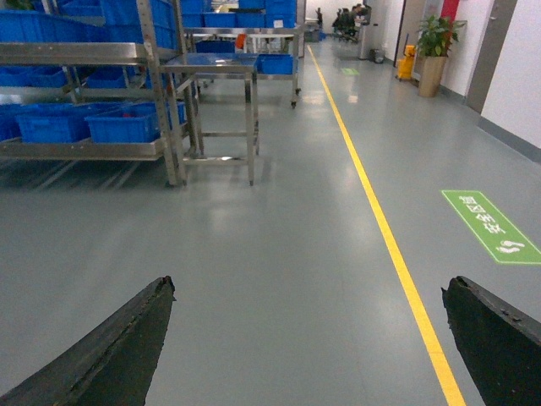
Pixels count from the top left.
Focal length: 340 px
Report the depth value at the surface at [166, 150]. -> About 2.19 m.
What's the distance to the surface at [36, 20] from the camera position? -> About 1.78 m.
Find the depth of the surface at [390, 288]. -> About 1.51 m.
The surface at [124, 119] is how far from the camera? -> About 1.98 m.
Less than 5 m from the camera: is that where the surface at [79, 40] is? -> Yep.
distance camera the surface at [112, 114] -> About 2.29 m.
